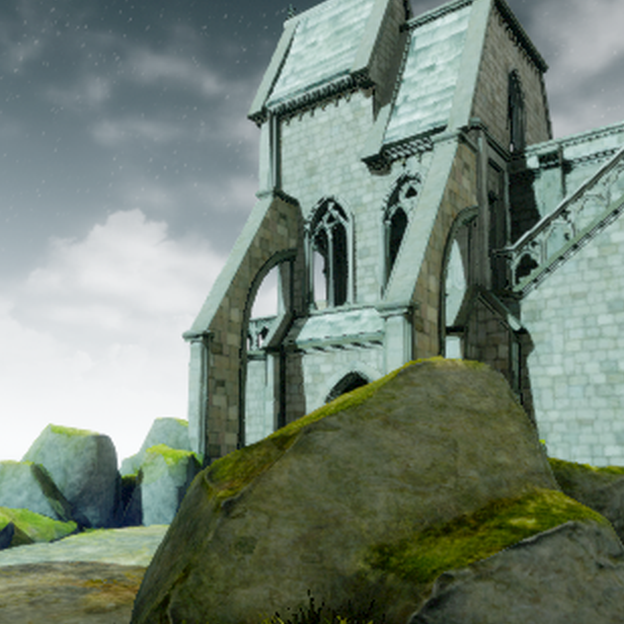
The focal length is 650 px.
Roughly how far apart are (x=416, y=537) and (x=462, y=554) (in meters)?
0.68

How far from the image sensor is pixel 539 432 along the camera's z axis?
19.7 meters

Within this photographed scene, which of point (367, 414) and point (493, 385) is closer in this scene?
point (367, 414)

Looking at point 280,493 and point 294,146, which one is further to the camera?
point 294,146

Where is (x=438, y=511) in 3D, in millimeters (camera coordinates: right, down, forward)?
(1376, 2232, 7253)

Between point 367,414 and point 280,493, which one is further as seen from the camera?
point 367,414

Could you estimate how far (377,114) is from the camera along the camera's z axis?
80.4ft

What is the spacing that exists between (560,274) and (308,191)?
968 cm

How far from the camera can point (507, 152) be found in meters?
24.0

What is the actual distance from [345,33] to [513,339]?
1432cm

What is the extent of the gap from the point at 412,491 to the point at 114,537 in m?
9.28

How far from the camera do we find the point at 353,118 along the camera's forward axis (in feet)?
81.5

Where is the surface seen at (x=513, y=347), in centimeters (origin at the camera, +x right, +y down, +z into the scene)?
(589, 114, 2015)

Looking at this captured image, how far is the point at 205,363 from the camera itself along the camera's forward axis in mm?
20274

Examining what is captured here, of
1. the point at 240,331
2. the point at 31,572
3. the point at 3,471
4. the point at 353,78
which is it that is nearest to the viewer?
the point at 31,572

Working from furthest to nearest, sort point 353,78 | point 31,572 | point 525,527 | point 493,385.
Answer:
1. point 353,78
2. point 31,572
3. point 493,385
4. point 525,527

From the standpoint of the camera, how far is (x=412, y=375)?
861cm

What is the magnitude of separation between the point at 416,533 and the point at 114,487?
12762 millimetres

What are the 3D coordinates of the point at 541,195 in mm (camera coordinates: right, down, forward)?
(7622, -3834, 23435)

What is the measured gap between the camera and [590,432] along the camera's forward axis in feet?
62.3

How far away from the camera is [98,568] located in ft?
34.0

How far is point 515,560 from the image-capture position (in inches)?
246

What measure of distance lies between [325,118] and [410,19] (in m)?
5.75
